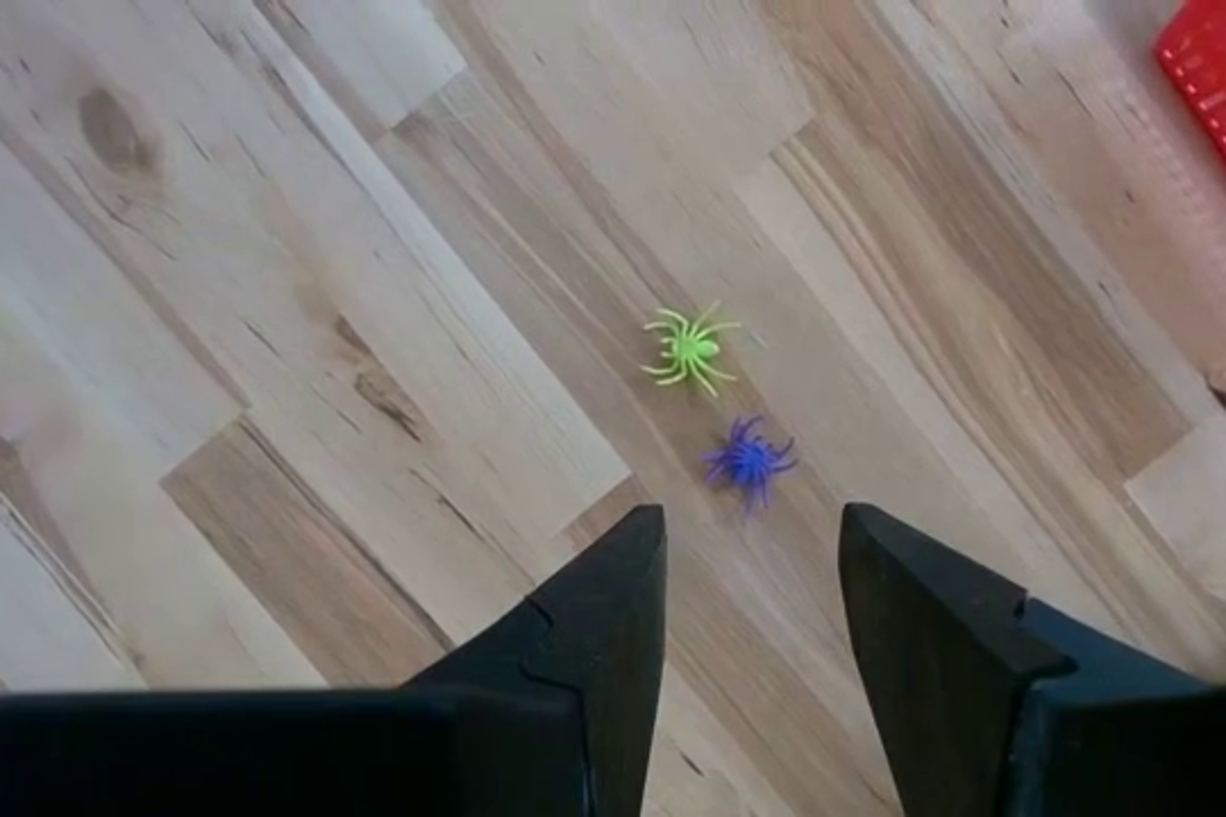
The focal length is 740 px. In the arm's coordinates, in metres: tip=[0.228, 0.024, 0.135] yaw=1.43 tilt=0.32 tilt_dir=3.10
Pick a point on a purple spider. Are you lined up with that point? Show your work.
Purple spider: at (750, 461)
Spot straight below the gripper: (738, 446)
Gap right in the image: about 0.005 m
Gap up in the image: about -0.005 m
Image right, in the arm's axes = (cos(yaw), sin(yaw)) = (cos(1.43), sin(1.43)) = (0.140, 0.990)
Image up, in the arm's axes = (-sin(yaw), cos(yaw)) = (-0.990, 0.140)
Move = gap right * image right + gap up * image up = 0.005 * (0.140, 0.990) + (-0.005) * (-0.990, 0.140) = (0.006, 0.004) m
New position = tip + move = (0.228, 0.024) + (0.006, 0.004) = (0.234, 0.028) m
Length of the move = sqrt(0.006^2 + 0.004^2) = 0.007 m
Lined up (within 0.02 m)? 0.007 < 0.02, so yes
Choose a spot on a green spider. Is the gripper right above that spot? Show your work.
Green spider: at (689, 343)
Spot straight below the gripper: (738, 446)
Gap right in the image: about -0.017 m
Gap up in the image: about 0.036 m
Image right, in the arm's axes = (cos(yaw), sin(yaw)) = (cos(1.43), sin(1.43)) = (0.140, 0.990)
Image up, in the arm's axes = (-sin(yaw), cos(yaw)) = (-0.990, 0.140)
Move = gap right * image right + gap up * image up = -0.017 * (0.140, 0.990) + 0.036 * (-0.990, 0.140) = (-0.038, -0.012) m
New position = tip + move = (0.228, 0.024) + (-0.038, -0.012) = (0.190, 0.012) m
Length of the move = sqrt((-0.038)^2 + (-0.012)^2) = 0.040 m
Lined up (within 0.02 m)? 0.040 >= 0.02, so no
